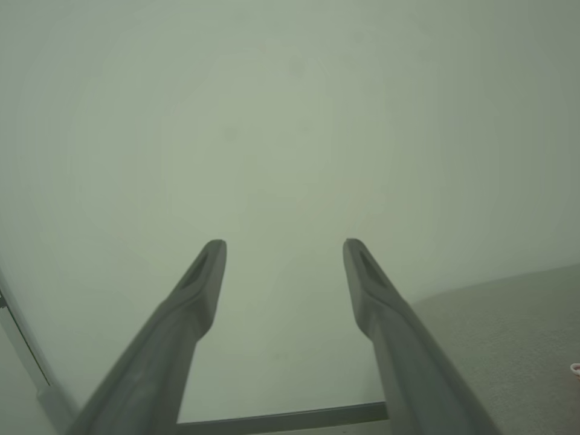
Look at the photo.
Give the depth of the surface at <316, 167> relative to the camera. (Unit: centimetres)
about 53.9 centimetres
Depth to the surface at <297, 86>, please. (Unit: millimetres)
about 510 millimetres
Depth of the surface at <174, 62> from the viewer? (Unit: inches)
about 20.8 inches
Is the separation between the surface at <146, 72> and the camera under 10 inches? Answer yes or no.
no
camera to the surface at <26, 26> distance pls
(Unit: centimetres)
about 55.0 centimetres
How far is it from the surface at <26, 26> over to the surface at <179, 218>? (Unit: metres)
about 0.449 metres
